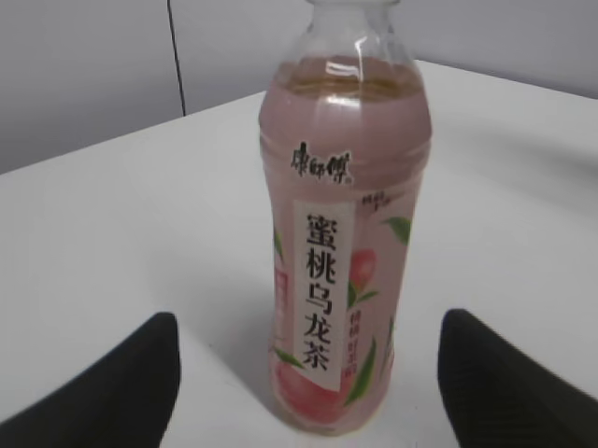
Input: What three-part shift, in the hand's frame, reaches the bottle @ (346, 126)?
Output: 12 mm right, 49 mm up, 42 mm forward
